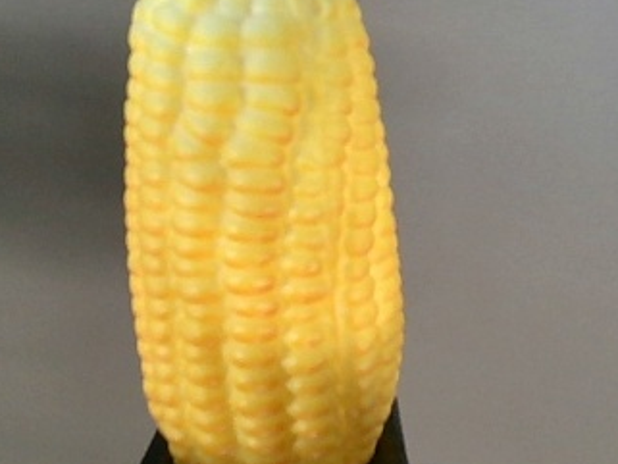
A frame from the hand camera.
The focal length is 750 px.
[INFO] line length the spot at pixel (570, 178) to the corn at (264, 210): 280 mm.
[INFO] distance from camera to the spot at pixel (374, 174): 117 mm.
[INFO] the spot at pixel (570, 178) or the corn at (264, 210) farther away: The spot at pixel (570, 178).
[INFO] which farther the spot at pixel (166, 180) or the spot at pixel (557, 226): The spot at pixel (557, 226).
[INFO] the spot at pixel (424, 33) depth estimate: 328 mm.
